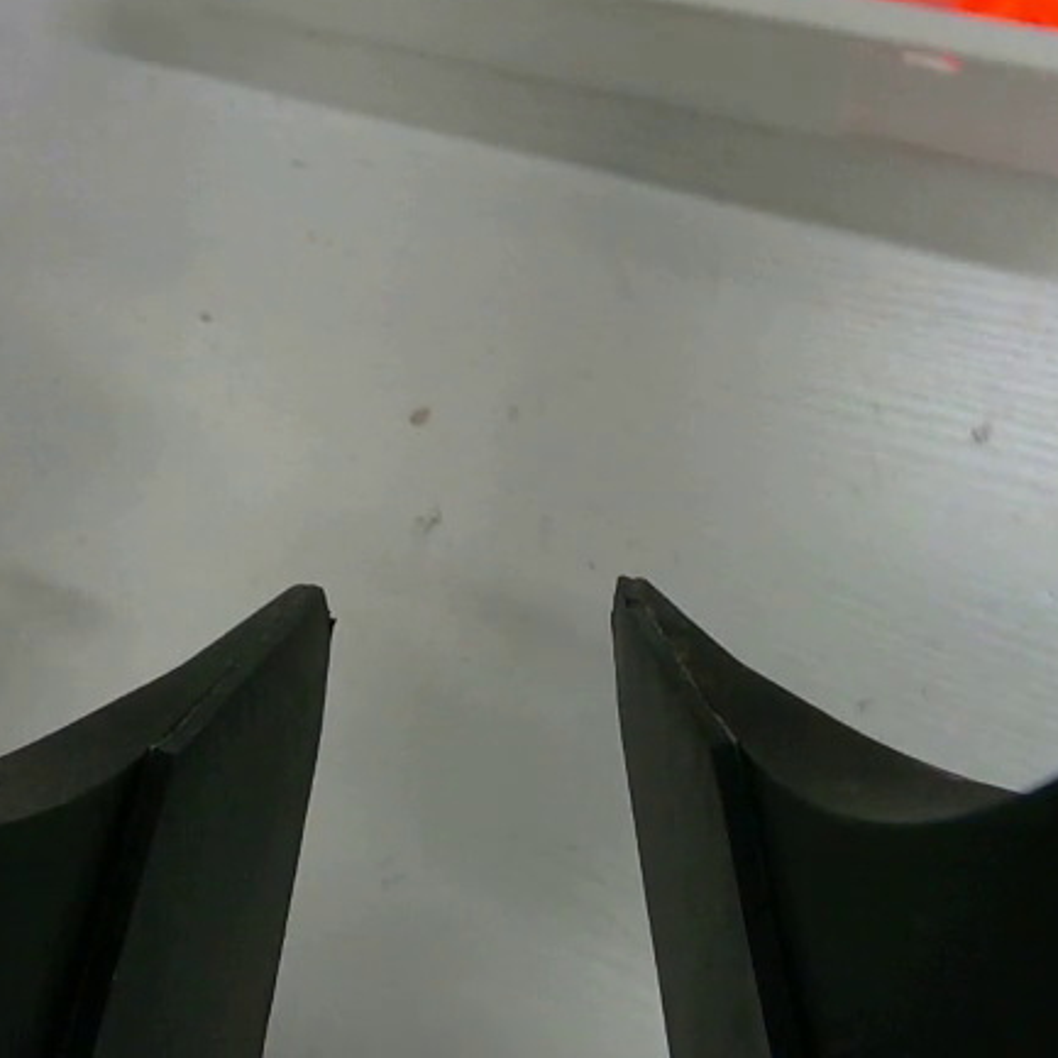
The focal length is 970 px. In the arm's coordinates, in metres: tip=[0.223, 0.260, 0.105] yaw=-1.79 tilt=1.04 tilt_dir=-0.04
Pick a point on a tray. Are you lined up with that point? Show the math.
Tray: at (646, 37)
Where the gripper would land, going straight down: (589, 604)
Gap right in the image: about 0.025 m
Gap up in the image: about 0.111 m
Image right, in the arm's axes = (cos(yaw), sin(yaw)) = (cos(-1.79), sin(-1.79)) = (-0.217, -0.976)
Image up, in the arm's axes = (-sin(yaw), cos(yaw)) = (0.976, -0.217)
Move = gap right * image right + gap up * image up = 0.025 * (-0.217, -0.976) + 0.111 * (0.976, -0.217) = (0.103, -0.048) m
New position = tip + move = (0.223, 0.260) + (0.103, -0.048) = (0.326, 0.212) m
Distance to move = sqrt(0.103^2 + (-0.048)^2) = 0.114 m
Lined up (within 0.02 m)? 0.114 >= 0.02, so no
